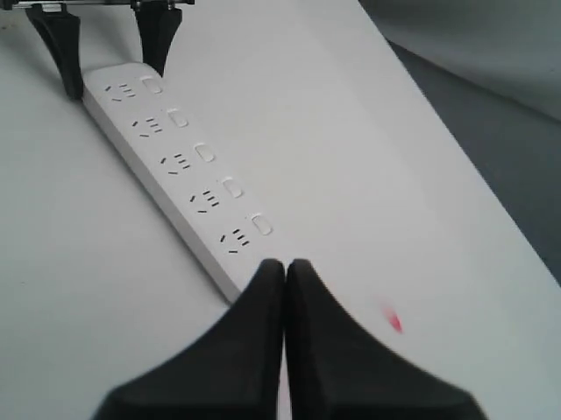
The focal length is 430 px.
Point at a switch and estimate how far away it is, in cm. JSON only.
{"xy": [259, 222], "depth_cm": 37.9}
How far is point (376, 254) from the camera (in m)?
0.460
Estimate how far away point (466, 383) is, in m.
0.417
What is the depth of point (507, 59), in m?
0.819
